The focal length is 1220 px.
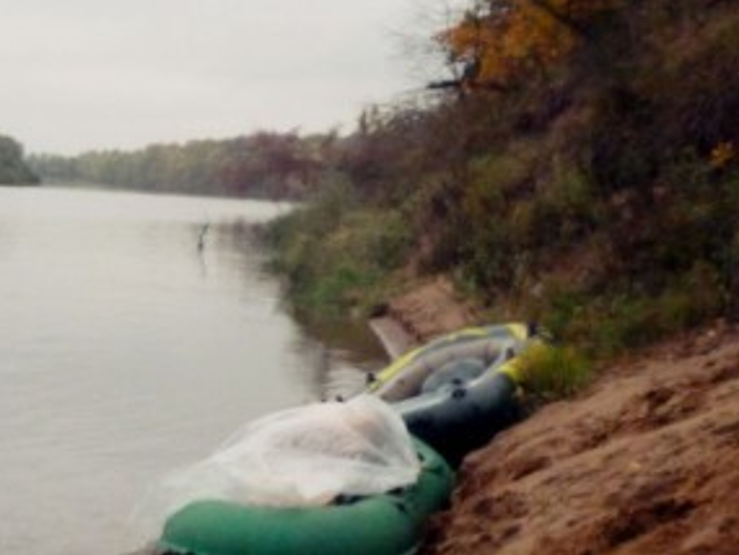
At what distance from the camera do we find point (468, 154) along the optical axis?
26317 millimetres

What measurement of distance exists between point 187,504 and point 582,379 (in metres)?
4.53

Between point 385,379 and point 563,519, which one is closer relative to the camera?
point 563,519

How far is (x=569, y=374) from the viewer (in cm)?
1201

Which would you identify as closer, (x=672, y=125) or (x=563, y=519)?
(x=563, y=519)

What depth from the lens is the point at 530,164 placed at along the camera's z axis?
20771 mm

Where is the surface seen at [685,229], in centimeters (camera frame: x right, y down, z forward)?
(321, -48, 1311)

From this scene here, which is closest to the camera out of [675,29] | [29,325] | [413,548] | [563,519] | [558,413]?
[563,519]

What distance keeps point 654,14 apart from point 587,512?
13174mm

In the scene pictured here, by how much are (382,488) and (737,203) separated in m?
4.80

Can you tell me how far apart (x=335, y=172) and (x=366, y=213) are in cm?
1162

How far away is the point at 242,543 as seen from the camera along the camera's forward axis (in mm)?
8274

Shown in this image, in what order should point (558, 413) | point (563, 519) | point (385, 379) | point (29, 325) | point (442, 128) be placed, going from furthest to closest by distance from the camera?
point (442, 128) > point (29, 325) > point (385, 379) > point (558, 413) > point (563, 519)

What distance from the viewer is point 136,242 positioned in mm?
53894

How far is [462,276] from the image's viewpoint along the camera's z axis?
798 inches

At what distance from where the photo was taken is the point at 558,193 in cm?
1748

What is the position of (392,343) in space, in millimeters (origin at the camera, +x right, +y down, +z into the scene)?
(376, 1122, 20798)

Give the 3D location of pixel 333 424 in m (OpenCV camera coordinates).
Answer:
(-0.29, 1.15, 9.59)

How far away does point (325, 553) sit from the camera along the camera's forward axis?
8.34m

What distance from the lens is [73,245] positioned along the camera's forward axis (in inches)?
1901

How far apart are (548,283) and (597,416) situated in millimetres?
6416

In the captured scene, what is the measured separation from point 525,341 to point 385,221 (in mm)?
17113

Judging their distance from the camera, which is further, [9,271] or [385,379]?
[9,271]
